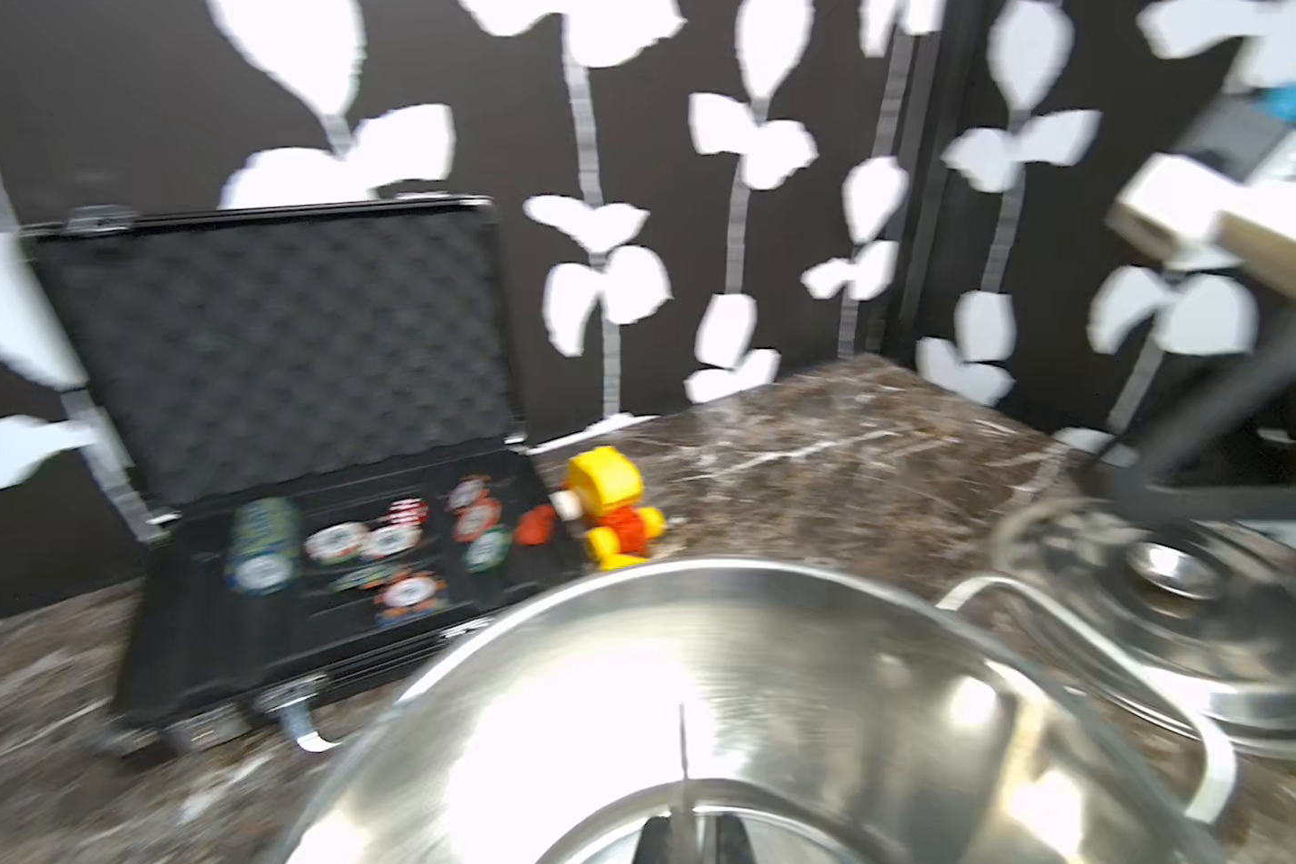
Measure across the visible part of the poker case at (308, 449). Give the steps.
Physical size ≈ 32.2 cm
Opposite edges: (268, 209), (350, 693)
Size in pixels = √((350 - 268)² + (693 - 209)²) = 491 px
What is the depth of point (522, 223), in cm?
57.4
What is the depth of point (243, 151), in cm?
44.0
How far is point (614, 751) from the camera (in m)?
0.287
